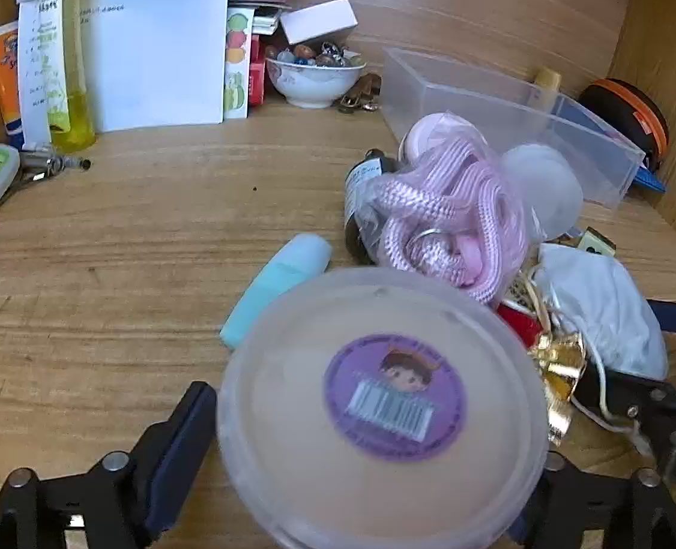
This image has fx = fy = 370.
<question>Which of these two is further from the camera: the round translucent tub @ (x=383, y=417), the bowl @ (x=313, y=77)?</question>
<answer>bowl</answer>
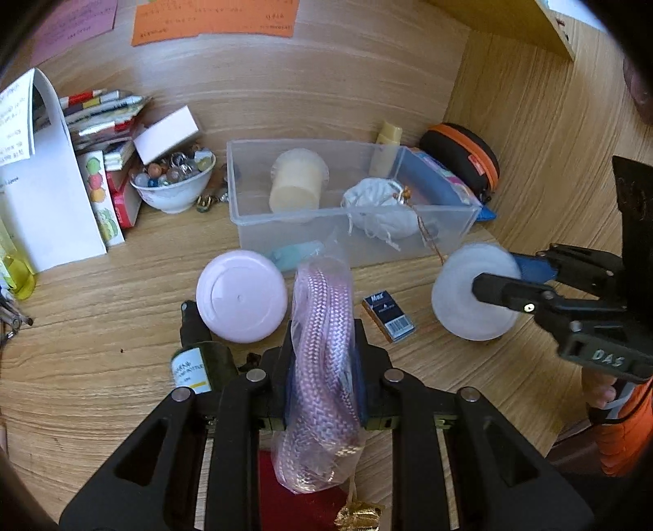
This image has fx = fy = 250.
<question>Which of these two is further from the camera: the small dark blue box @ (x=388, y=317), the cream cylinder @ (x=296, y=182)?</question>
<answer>cream cylinder</answer>
